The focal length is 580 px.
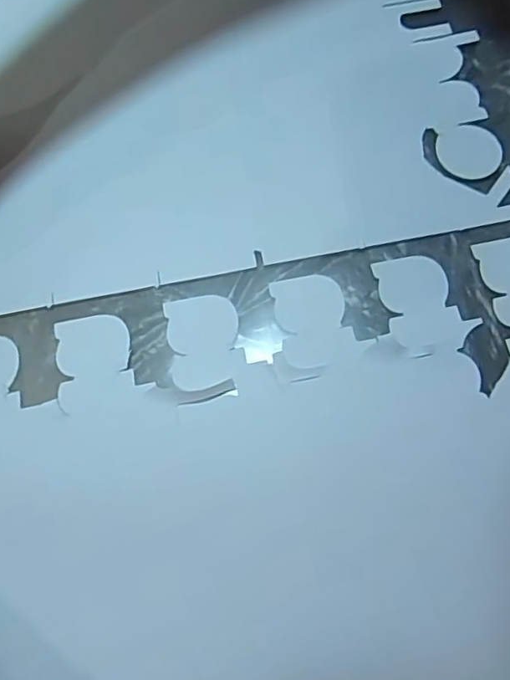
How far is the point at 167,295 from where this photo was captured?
0.26 m

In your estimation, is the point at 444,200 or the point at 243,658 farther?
the point at 444,200

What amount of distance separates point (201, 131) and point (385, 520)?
200 mm

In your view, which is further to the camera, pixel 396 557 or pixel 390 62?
pixel 390 62

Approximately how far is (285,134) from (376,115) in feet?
0.15

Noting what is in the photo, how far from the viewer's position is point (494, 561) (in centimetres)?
21.8

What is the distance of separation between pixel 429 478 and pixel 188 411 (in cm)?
9.9

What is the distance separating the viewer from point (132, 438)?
238 mm

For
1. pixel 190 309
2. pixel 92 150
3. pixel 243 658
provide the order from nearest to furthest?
pixel 243 658 → pixel 190 309 → pixel 92 150

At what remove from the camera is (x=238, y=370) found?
243 millimetres

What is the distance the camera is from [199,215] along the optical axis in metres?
0.27

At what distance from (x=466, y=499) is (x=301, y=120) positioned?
0.19 m

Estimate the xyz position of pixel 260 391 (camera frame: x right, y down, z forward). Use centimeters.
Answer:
(0.3, 2.1, 24.0)

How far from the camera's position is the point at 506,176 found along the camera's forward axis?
26.8 centimetres

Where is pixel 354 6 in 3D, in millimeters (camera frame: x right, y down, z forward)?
(56, -186, 310)

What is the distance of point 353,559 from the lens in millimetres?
226

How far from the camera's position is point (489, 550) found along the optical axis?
21.9cm

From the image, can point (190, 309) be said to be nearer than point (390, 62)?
Yes

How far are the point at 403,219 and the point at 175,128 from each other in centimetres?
12.2

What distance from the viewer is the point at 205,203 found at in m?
0.27

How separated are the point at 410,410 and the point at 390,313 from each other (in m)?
0.04

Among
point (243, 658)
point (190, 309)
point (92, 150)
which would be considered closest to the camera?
point (243, 658)

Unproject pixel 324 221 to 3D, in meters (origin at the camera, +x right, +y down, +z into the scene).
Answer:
(0.033, -0.056, 0.266)
